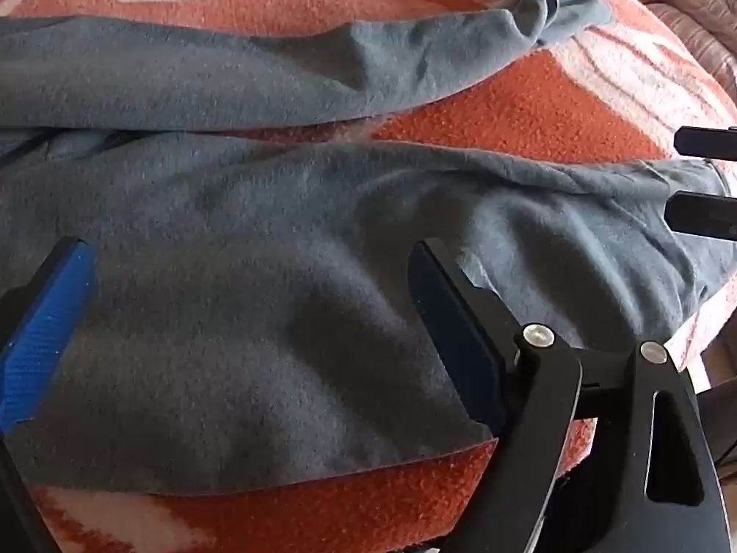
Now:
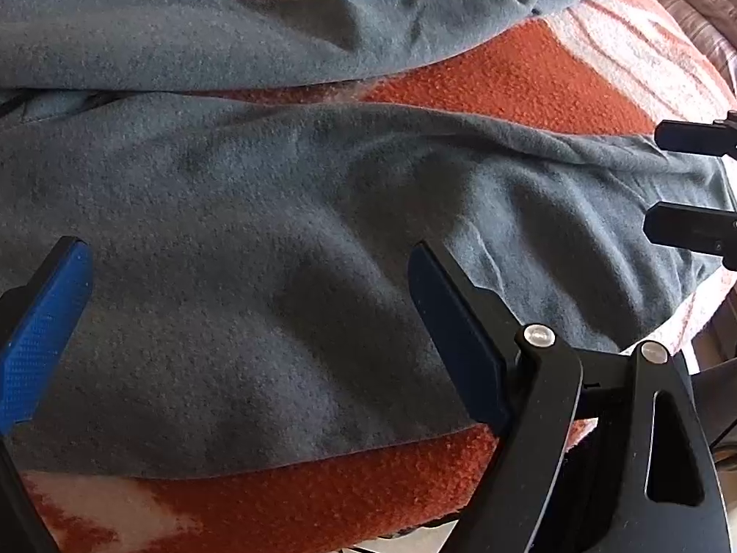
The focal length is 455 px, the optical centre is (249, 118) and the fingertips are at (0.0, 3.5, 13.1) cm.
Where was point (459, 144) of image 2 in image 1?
[463, 178]
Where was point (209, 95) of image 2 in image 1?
[224, 134]
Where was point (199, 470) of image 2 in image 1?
[212, 487]
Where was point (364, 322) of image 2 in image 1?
[370, 350]
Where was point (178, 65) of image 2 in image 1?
[195, 106]
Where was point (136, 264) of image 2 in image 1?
[154, 295]
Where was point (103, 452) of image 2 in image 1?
[120, 470]
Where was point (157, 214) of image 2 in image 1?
[175, 248]
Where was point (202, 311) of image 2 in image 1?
[217, 340]
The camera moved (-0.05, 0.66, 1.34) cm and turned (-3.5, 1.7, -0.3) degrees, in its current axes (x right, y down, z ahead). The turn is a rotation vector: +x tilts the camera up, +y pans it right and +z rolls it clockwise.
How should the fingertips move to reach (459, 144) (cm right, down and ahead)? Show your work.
Same point in image 1: (463, 178)
Lens distortion: too large to triangulate
Estimated depth: about 24.4 cm
Right of the camera: about 12.2 cm
Down from the camera: about 1.5 cm
From the fingertips = (right, down, depth) - fingertips = (12.2, 1.5, 24.4) - (0.0, 3.5, 13.1) = (12.2, -2.0, 11.3) cm
Between the fingers? no
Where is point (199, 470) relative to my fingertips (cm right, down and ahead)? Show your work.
Same point in image 1: (212, 487)
Lens distortion: too large to triangulate
Estimated depth: about 15.0 cm
Right of the camera: about -2.1 cm
Down from the camera: about 15.0 cm
From the fingertips = (right, down, depth) - fingertips = (-2.1, 15.0, 15.0) - (0.0, 3.5, 13.1) = (-2.1, 11.5, 1.9) cm
Between the fingers? no
